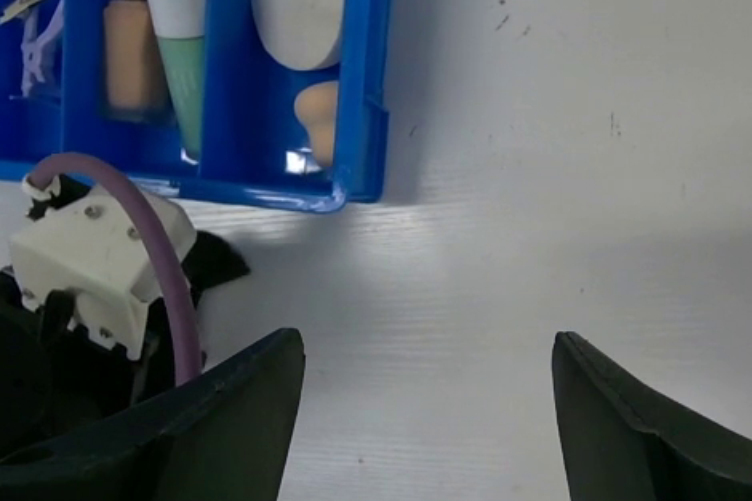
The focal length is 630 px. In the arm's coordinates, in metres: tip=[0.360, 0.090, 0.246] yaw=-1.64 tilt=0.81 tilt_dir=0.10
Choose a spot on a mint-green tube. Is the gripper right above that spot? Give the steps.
Mint-green tube: at (181, 53)
Spot straight below the gripper: (507, 267)
Offset right in the image ≈ -0.167 m
Offset up in the image ≈ 0.115 m
Image right, in the arm's axes = (cos(yaw), sin(yaw)) = (cos(-1.64), sin(-1.64)) = (-0.069, -0.998)
Image up, in the arm's axes = (-sin(yaw), cos(yaw)) = (0.998, -0.069)
Move = offset right × image right + offset up × image up = -0.167 × (-0.069, -0.998) + 0.115 × (0.998, -0.069) = (0.126, 0.159) m
New position = tip + move = (0.360, 0.090) + (0.126, 0.159) = (0.486, 0.249) m
Length of the move = √(0.126² + 0.159²) = 0.203 m
Lined up (within 0.02 m)? 0.203 ≥ 0.02, so no
